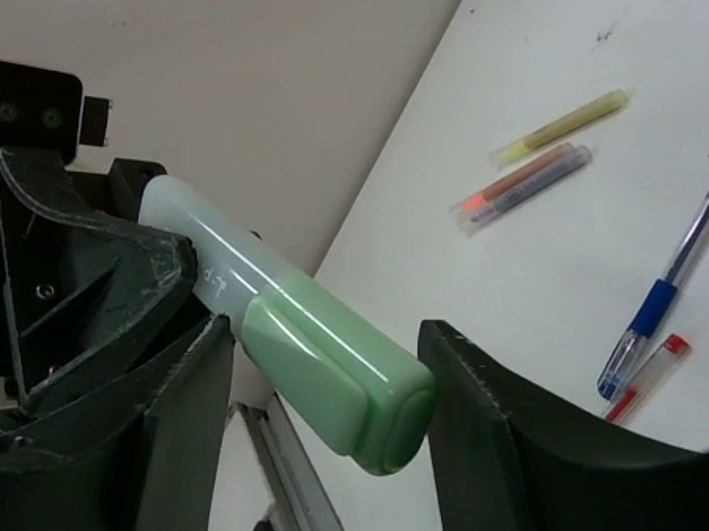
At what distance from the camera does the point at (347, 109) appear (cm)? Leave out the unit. 70.3
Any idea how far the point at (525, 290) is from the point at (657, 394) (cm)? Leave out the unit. 12.5
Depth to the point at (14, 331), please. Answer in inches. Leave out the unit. 7.6
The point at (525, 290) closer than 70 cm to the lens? Yes.
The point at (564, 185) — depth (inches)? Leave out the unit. 16.8
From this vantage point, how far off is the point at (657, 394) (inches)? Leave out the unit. 11.9
